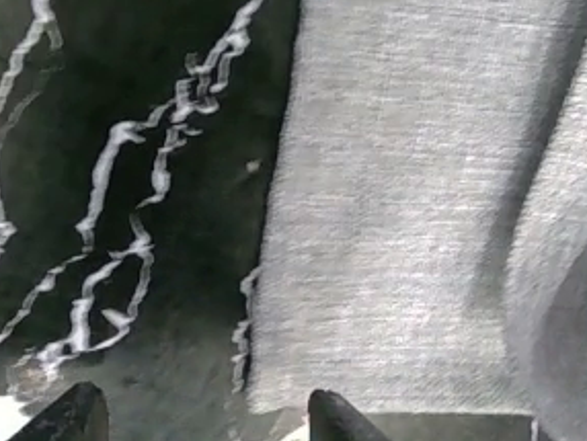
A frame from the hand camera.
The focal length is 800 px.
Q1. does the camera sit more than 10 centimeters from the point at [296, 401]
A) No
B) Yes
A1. B) Yes

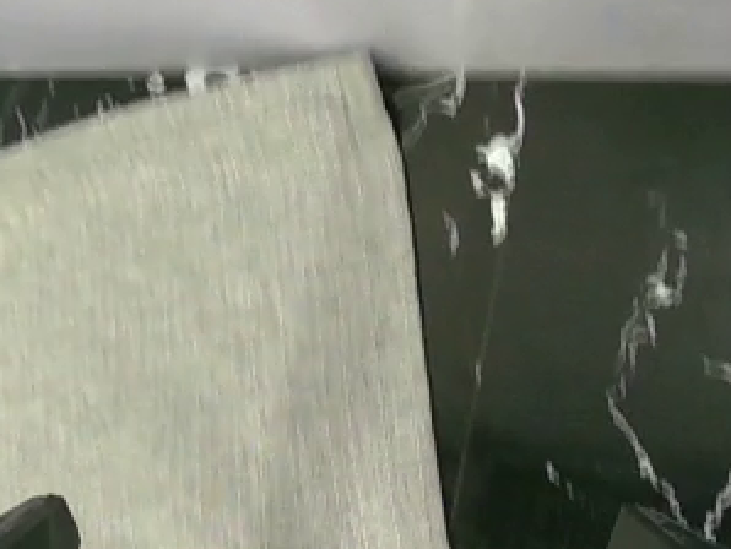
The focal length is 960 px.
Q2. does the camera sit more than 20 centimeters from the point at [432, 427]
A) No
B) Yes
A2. B) Yes

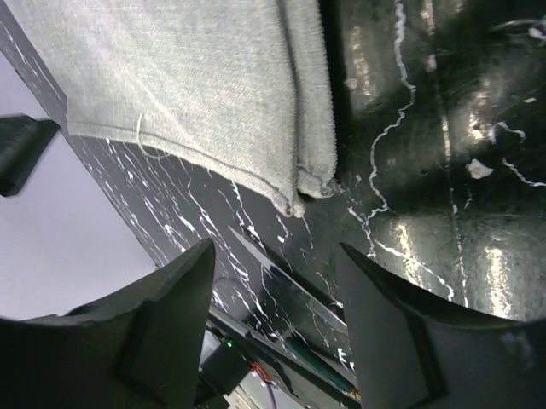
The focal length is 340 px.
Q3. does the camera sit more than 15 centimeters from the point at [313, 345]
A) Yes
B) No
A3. A) Yes

